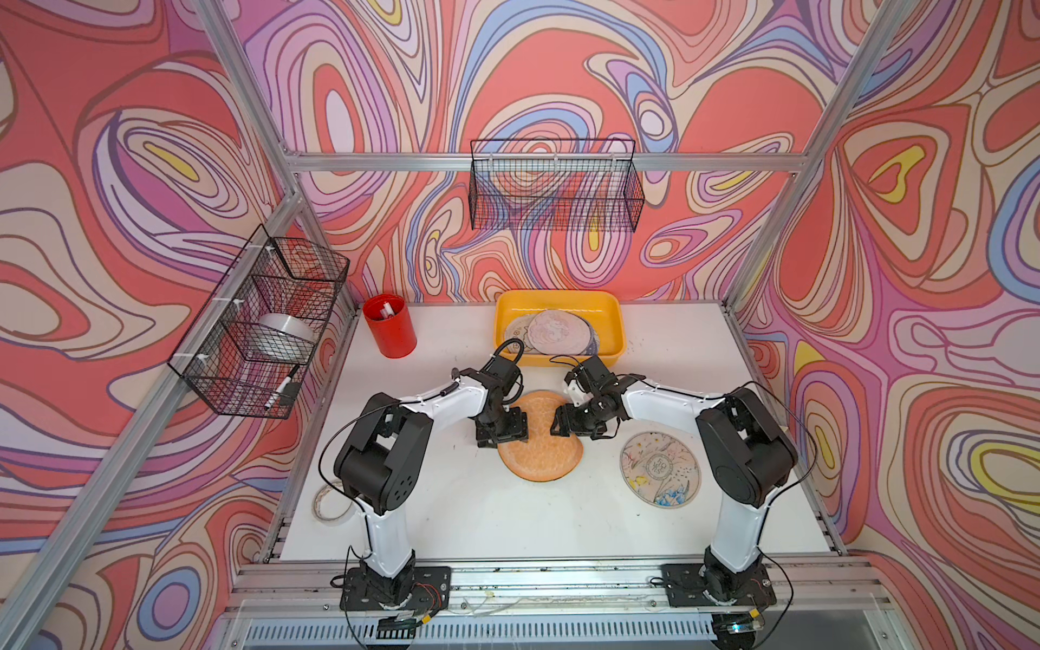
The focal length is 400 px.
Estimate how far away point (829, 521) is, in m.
0.87
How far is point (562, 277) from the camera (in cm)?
120.3
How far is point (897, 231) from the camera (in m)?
0.70
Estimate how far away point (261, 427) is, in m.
0.85
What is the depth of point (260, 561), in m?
0.83
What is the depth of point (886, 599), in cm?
74.4
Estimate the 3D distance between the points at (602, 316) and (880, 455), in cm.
68.3
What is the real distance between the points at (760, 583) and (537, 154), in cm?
99.3
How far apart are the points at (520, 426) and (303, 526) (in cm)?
49.9
